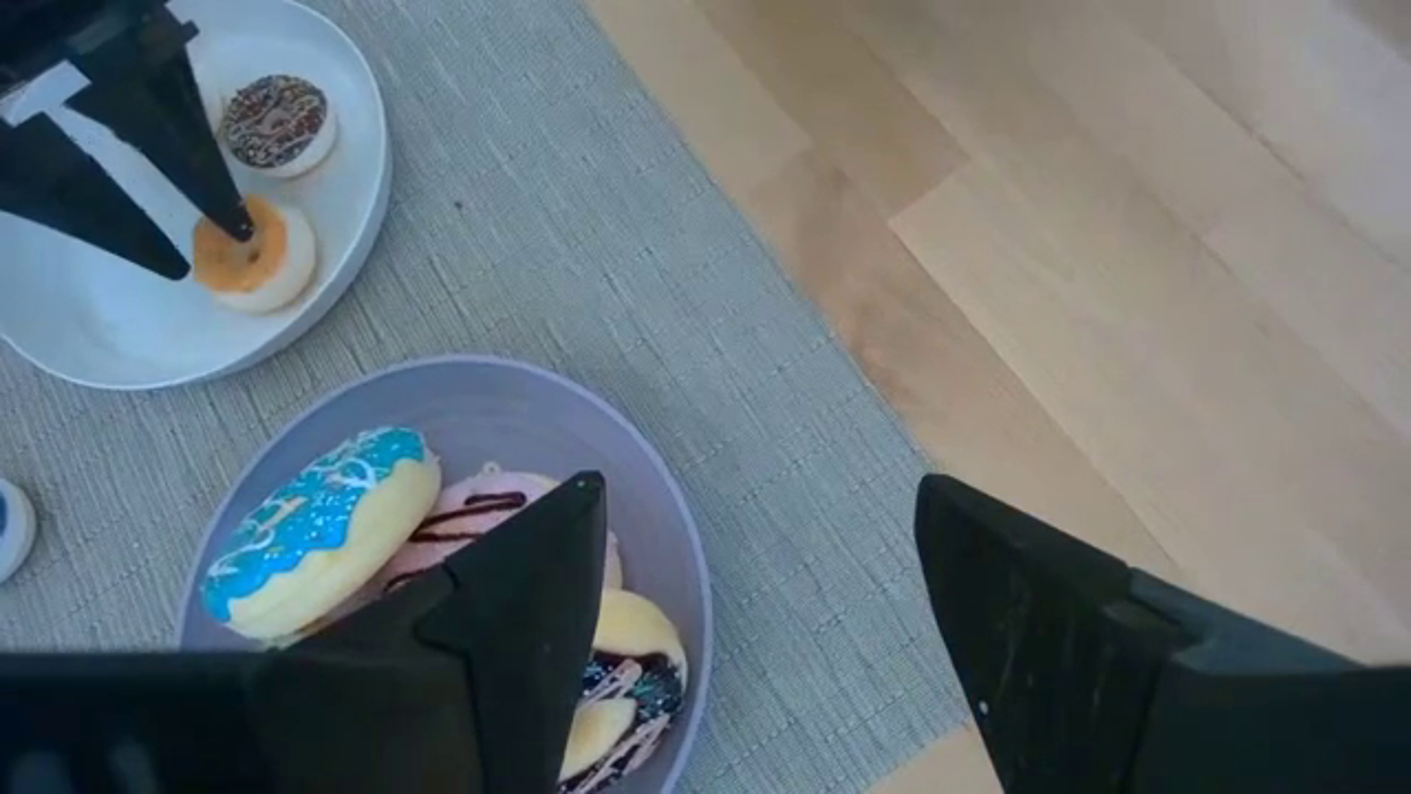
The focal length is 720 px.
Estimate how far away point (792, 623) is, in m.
0.269
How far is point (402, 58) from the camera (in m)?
0.353
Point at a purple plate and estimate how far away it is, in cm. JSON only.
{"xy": [497, 411], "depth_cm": 29.1}
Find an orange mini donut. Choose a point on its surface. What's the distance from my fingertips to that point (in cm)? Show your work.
Where the fingertips would meet: pixel (775, 521), depth ≈ 10.9 cm
Orange mini donut: pixel (256, 274), depth ≈ 30.4 cm
Forward = object depth - fingertip depth = 30.4 - 10.9 = 19.5 cm
Right of the fingertips ≈ -20.3 cm
Down from the fingertips ≈ -7.2 cm
Straight-line distance = sqrt(forward^2 + right^2 + down^2) = sqrt(19.5^2 + (-20.3)^2 + (-7.2)^2) = 29.1 cm
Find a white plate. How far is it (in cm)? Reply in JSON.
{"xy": [124, 329], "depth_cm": 32.6}
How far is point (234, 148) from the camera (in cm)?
32.5
